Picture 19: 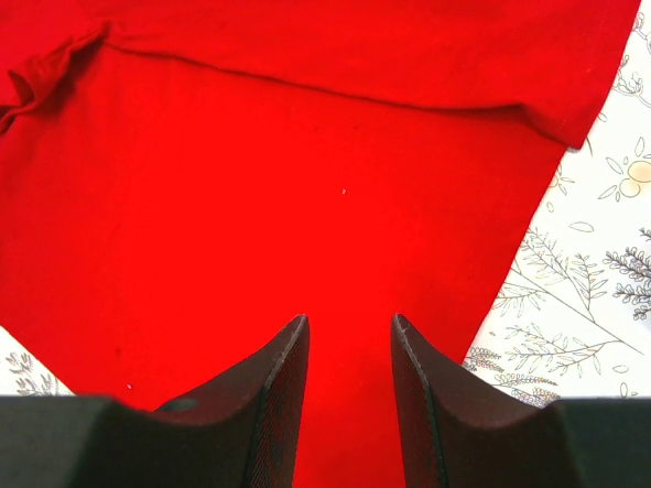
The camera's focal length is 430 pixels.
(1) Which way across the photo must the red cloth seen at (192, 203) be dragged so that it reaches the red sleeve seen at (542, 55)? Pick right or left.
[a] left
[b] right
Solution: [b]
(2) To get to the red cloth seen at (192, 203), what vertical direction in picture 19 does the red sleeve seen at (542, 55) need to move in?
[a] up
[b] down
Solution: [b]
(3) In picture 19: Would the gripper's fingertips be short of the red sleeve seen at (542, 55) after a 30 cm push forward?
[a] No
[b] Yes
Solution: [a]
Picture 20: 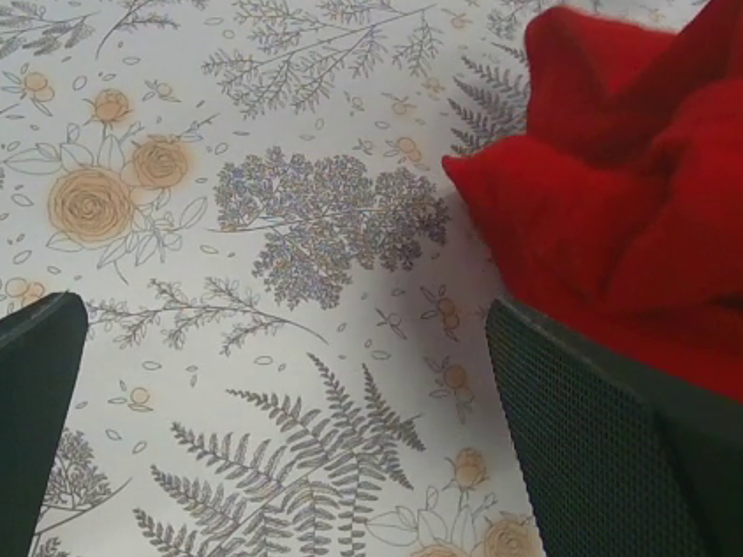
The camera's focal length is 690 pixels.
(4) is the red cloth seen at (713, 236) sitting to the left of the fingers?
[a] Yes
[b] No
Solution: [b]
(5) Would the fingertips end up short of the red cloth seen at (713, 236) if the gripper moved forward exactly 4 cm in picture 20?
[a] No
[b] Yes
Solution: [b]
